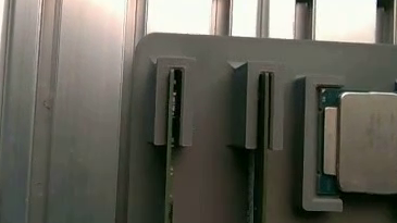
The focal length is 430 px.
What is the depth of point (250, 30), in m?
0.203
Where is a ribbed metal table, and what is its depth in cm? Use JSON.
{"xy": [15, 111], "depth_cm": 19.9}
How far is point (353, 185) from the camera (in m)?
0.178
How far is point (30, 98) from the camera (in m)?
0.199
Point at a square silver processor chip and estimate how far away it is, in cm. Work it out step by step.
Location: (382, 144)
Edges: (381, 93), (381, 194)
Span in pixels = 194 − 93 = 101 px
Physical span ≈ 4.3 cm
Depth = focal length × physical span ÷ span in pixels = 430 × 4.3 ÷ 101 = 18.3 cm
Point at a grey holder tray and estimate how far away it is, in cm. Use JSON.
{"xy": [212, 111], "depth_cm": 19.3}
